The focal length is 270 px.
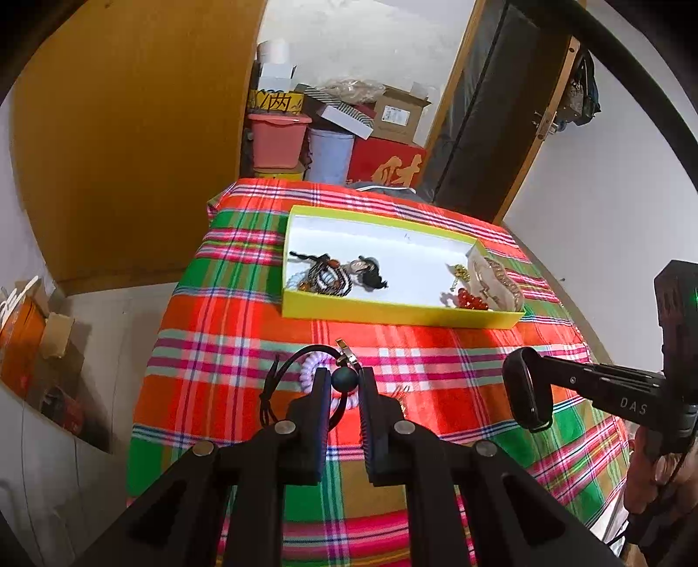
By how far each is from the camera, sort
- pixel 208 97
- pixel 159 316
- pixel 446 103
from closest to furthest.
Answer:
1. pixel 208 97
2. pixel 159 316
3. pixel 446 103

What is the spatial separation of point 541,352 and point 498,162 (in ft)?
6.42

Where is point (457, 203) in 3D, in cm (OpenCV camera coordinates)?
(92.1, -82.9, 196.7)

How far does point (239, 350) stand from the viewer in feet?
0.65

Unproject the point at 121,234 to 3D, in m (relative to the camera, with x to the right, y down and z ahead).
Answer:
(-0.695, -0.216, 0.592)

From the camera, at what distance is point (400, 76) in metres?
0.83

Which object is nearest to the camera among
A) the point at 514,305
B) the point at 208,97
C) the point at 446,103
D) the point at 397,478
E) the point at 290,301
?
the point at 397,478

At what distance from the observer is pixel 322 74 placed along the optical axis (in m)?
0.71

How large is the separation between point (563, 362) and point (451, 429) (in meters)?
0.11

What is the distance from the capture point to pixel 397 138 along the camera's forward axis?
1.04 meters

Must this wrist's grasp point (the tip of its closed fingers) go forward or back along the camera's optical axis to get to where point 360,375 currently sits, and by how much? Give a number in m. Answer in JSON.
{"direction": "back", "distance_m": 0.019}

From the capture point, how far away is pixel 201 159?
553 mm

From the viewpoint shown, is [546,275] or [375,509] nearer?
[375,509]

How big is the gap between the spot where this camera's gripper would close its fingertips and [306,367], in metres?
0.07

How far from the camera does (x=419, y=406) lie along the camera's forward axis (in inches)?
7.91

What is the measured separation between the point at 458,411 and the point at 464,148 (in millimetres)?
1987

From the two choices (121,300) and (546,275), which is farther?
(546,275)

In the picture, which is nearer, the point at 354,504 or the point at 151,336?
the point at 354,504

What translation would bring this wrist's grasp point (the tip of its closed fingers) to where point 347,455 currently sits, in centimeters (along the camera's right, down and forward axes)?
(0.1, 6.9, 3.3)

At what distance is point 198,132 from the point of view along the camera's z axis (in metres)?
0.49

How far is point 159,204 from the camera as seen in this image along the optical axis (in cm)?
58.9

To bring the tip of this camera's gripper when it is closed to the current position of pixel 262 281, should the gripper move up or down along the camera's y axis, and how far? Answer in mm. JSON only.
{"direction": "up", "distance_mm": 57}

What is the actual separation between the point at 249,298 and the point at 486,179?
2.16 meters

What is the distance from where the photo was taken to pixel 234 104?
474 mm

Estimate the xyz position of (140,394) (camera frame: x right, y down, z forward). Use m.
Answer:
(-0.153, 0.067, 0.148)

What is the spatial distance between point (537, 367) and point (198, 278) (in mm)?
311

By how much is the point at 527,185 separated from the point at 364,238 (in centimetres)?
203.6
